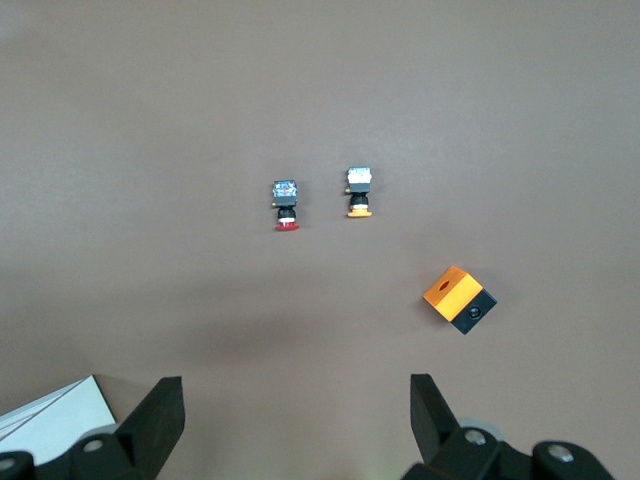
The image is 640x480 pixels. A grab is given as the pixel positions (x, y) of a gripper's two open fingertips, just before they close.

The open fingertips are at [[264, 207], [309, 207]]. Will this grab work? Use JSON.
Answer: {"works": true}

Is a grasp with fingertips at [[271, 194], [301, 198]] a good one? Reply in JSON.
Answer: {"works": true}

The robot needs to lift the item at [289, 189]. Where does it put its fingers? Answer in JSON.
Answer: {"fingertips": [[270, 205], [303, 204]]}

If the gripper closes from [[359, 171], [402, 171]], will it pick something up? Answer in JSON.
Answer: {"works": false, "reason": "finger_hits_object"}

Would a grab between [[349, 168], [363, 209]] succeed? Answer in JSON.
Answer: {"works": false, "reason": "finger_hits_object"}

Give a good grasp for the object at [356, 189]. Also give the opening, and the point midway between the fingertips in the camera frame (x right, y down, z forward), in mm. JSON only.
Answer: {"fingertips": [[338, 192], [374, 191]], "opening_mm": 58, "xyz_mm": [56, -80, 627]}

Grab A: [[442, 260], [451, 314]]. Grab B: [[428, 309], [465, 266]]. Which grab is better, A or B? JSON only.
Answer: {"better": "B", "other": "finger_hits_object"}

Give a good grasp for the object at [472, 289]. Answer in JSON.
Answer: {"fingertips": [[444, 322], [484, 285]]}

